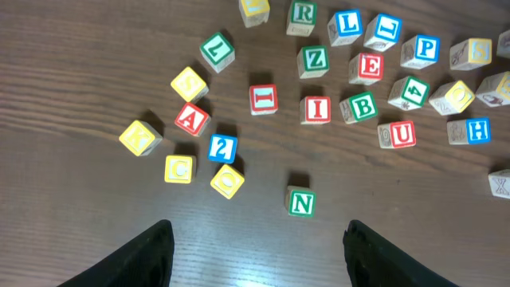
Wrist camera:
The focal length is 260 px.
Compute the depth of the yellow cube seen at (227, 182) in camera coordinates. I need it in inches. about 11.7 inches
Say the depth of the block seen at (140, 138). I need it in inches. about 11.5 inches
How wide does the yellow cube seen at (227, 182) measure (inches)? about 1.2 inches
